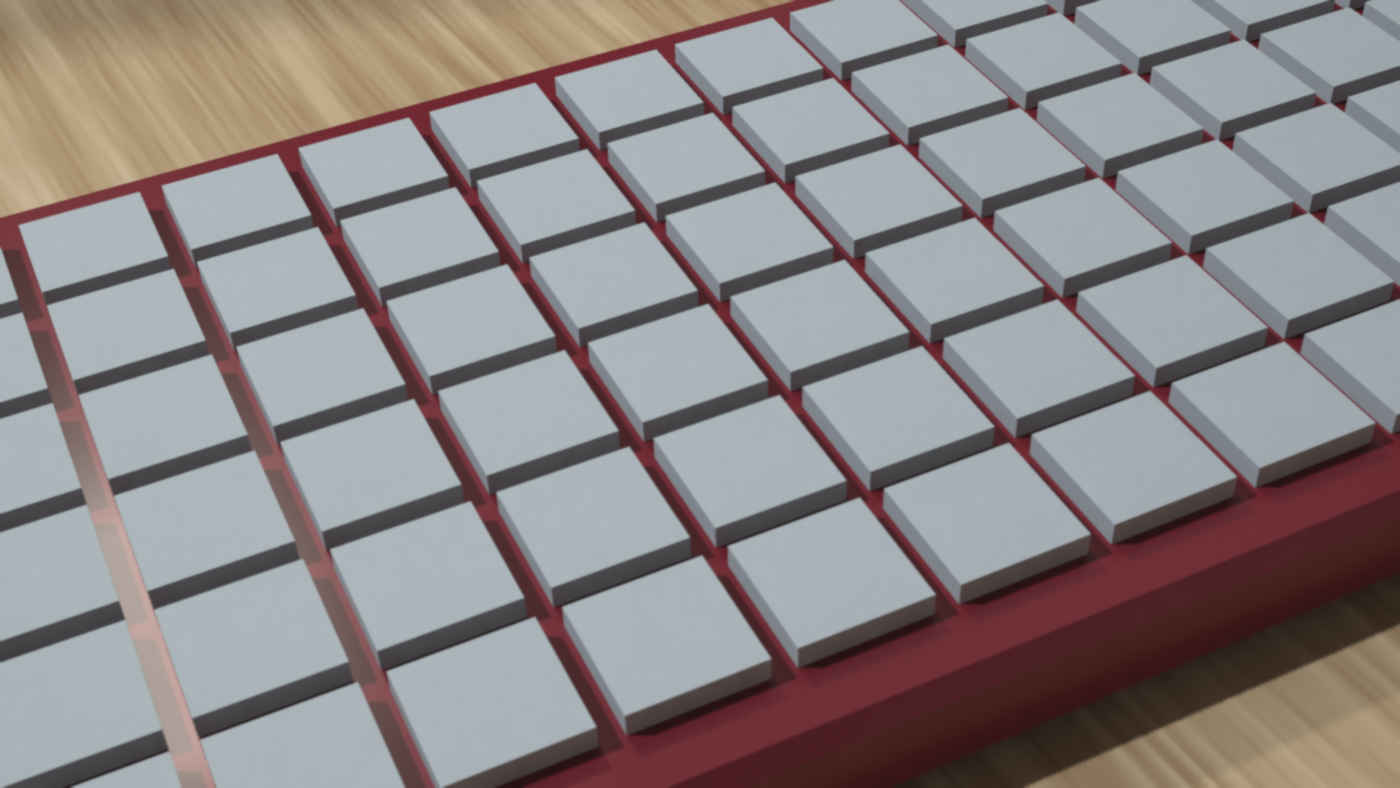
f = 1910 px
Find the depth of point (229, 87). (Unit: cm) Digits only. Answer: 30.6
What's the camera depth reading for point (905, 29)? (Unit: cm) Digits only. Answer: 28.0
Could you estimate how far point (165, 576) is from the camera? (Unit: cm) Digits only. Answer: 20.1
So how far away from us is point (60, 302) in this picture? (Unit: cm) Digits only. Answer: 23.7
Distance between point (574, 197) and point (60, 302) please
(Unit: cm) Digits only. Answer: 6.6
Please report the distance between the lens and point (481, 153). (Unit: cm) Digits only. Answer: 25.9
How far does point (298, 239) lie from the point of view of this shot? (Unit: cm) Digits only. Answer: 24.6
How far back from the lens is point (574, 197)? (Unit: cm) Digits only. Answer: 25.1
